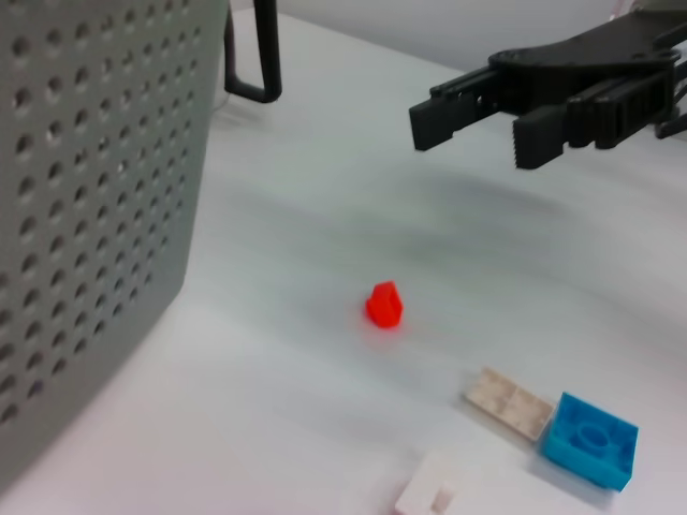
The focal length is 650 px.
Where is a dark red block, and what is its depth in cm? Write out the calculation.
Location: (384, 306)
Edges: (376, 286), (392, 327)
Size in pixels = √((392 - 376)² + (327 - 286)²) = 44 px
Real size ≈ 2.0 cm
Depth = focal length × real size / size in pixels = 650 × 2.0 / 44 = 29.5 cm
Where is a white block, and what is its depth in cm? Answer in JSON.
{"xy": [430, 490], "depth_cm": 21.2}
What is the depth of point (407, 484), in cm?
23.1
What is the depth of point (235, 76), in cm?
46.7
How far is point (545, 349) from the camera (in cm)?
31.8
